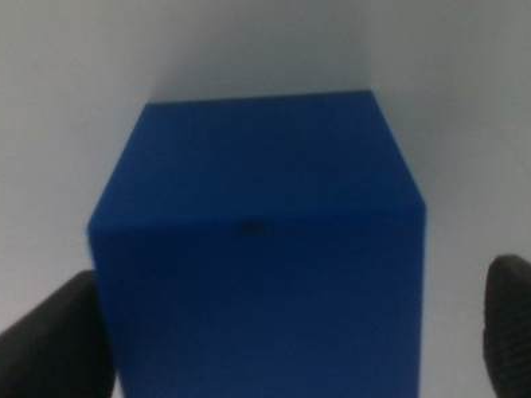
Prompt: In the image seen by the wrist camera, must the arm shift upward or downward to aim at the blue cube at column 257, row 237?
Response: Up

